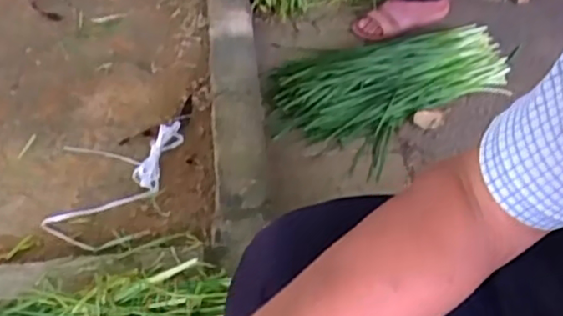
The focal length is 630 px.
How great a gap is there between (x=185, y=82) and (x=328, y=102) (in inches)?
10.46

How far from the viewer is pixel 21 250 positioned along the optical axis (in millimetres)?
906

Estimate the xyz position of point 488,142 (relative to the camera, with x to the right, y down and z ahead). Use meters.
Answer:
(0.121, -0.009, 0.366)

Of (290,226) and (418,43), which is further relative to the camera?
(418,43)

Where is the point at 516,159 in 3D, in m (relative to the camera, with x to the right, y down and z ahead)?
(0.130, 0.001, 0.347)

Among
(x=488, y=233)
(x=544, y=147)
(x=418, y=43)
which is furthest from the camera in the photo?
(x=418, y=43)

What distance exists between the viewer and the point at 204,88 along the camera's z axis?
112.1 cm

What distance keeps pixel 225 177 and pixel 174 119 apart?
175 mm

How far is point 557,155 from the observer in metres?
0.329

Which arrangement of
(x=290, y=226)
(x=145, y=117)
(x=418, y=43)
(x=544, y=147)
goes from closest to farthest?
(x=544, y=147), (x=290, y=226), (x=145, y=117), (x=418, y=43)

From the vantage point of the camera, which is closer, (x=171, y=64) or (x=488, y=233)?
(x=488, y=233)

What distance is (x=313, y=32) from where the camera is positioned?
1.365 metres

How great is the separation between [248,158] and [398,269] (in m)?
0.656

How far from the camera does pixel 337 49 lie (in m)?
1.304

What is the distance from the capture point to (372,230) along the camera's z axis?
362 mm

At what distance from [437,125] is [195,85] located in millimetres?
450

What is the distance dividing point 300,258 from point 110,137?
653mm

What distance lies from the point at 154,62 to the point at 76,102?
6.74 inches

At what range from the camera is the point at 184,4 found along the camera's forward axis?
1.279 m

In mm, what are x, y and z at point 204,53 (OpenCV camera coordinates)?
(-143, -193, 1170)

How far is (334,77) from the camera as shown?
119.5 cm

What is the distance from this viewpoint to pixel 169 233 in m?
0.916
